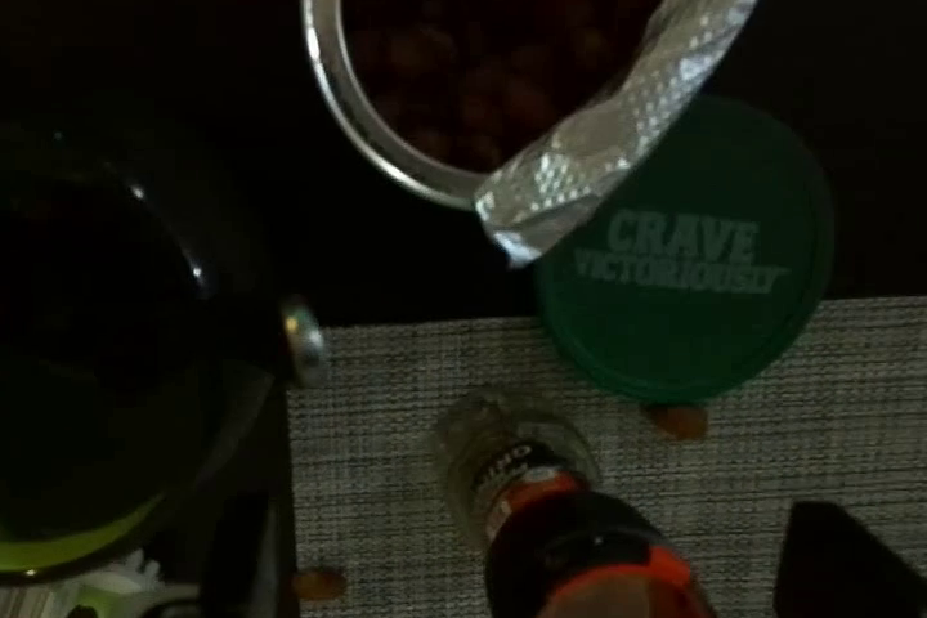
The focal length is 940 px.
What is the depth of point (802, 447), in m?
0.294
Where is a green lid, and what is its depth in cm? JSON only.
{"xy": [680, 287], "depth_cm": 27.3}
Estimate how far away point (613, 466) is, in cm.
29.4
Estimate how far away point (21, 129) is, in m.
0.162
